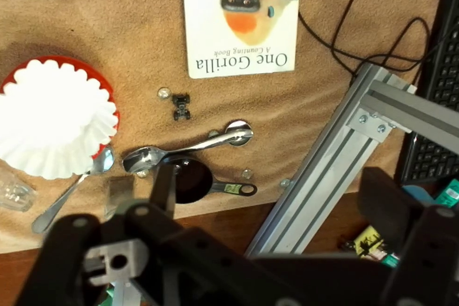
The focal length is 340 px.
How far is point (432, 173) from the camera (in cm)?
63.5
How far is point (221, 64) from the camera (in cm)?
49.6
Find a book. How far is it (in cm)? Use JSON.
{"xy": [240, 3], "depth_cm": 46.7}
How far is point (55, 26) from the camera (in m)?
0.45
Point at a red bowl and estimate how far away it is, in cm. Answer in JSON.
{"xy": [61, 59], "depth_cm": 43.3}
